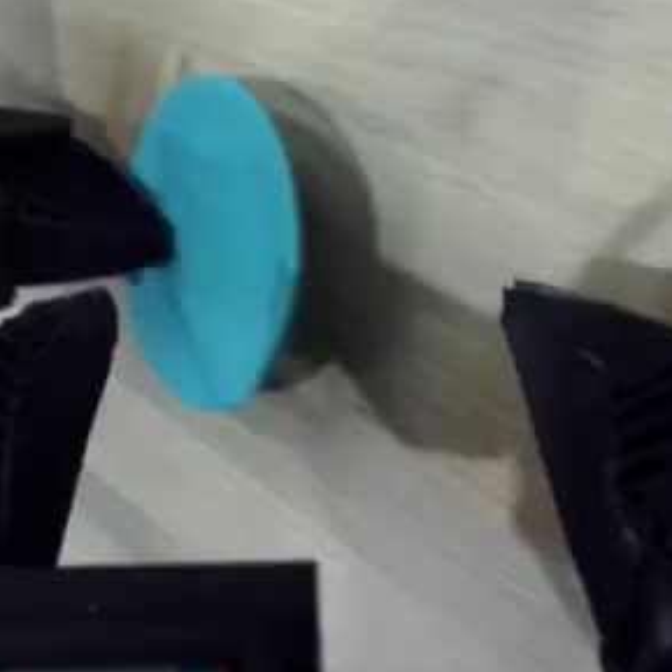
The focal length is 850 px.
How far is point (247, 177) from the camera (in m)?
0.27
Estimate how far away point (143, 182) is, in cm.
32.8
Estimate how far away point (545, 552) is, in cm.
25.6
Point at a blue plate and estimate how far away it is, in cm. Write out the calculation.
Position in the image: (219, 236)
Opposite edges: (206, 410), (223, 78)
Size in the image = sqrt((223 - 206)^2 + (410 - 78)^2) = 332 px
Physical size: about 11.2 cm
Distance = focal length * physical size / size in the image = 850 * 11.2 / 332 = 28.7 cm
